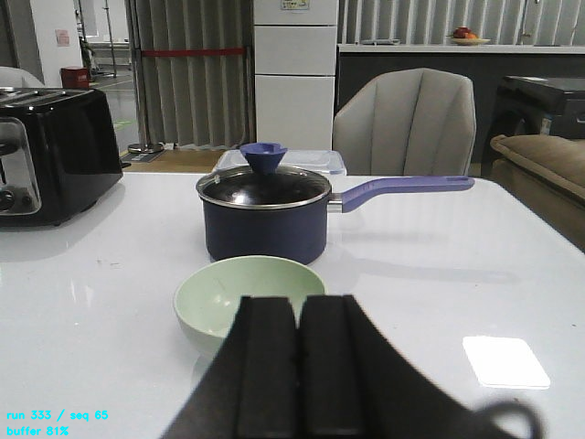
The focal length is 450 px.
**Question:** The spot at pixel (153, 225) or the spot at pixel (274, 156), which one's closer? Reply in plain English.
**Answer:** It looks like the spot at pixel (274, 156) is nearer.

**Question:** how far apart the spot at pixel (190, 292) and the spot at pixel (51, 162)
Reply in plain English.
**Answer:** Estimated: 12.8 inches.

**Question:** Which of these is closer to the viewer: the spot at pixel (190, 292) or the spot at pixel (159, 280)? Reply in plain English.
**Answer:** The closer one is the spot at pixel (190, 292).

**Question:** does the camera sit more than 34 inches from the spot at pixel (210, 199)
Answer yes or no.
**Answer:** no

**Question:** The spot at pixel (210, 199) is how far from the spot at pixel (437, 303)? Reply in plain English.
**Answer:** Somewhere around 10.7 inches.

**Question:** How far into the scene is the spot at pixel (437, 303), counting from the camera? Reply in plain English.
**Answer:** Approximately 18.6 inches.

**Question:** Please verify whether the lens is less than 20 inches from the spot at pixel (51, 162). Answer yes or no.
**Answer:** no

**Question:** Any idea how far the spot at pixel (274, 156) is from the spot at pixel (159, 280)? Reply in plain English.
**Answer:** It's about 8.0 inches.

